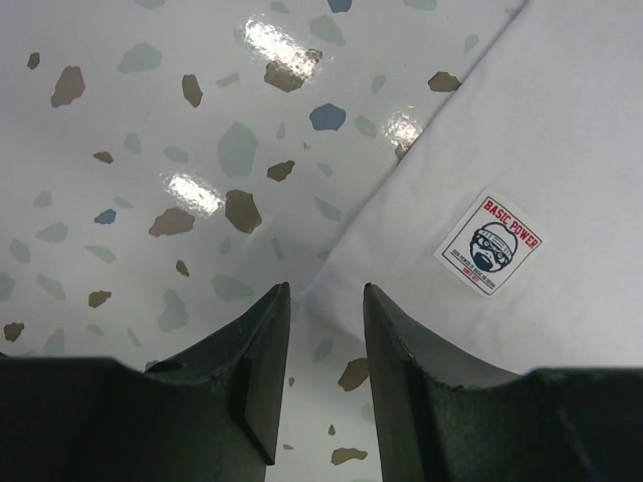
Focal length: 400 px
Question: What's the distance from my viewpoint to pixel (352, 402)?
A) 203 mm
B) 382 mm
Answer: A

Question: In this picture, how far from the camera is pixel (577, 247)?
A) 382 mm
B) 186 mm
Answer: B

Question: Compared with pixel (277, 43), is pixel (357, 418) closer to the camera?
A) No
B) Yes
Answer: A

